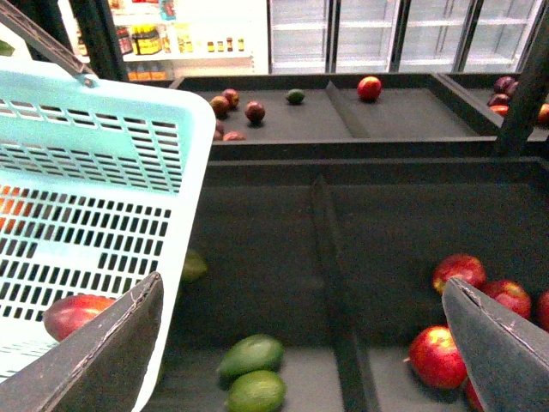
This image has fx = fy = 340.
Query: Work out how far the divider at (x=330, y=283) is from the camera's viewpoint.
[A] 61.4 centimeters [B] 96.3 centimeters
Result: A
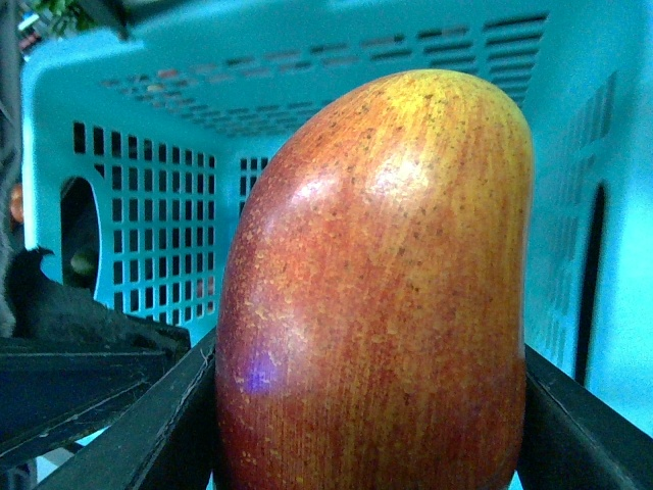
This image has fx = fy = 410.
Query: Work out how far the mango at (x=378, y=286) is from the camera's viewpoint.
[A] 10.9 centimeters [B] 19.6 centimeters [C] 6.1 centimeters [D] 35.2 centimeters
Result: C
